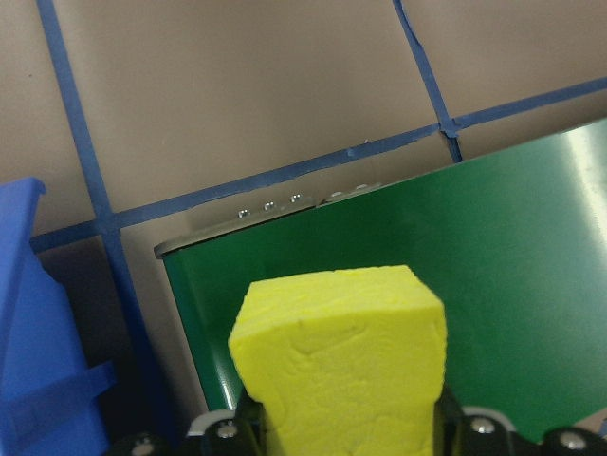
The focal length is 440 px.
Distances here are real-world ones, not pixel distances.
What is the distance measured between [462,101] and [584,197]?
0.12 metres

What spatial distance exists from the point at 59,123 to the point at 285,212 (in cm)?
16.7

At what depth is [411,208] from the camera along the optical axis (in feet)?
0.77

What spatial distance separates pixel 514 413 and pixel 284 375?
0.510ft

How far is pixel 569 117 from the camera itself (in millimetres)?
344

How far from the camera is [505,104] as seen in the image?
336 mm

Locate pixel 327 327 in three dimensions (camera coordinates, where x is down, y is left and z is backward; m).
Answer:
(0.028, -0.006, -0.123)

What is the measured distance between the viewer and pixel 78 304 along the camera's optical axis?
26.1 centimetres

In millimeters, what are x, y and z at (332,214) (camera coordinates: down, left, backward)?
(-7, -13, -225)

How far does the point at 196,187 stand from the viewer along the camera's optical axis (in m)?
0.28

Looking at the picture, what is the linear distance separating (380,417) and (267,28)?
10.83 inches

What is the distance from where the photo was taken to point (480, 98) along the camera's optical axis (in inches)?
13.11

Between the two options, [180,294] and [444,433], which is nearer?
[444,433]

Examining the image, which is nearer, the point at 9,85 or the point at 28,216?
the point at 28,216

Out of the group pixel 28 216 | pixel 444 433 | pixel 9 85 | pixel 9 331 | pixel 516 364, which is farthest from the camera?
pixel 9 85

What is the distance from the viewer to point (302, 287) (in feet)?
0.48

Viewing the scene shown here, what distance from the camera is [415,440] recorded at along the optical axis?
0.13 m

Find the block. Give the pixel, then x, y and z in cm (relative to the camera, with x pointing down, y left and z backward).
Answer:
(342,352), at (3.5, -1.0, -12.4)
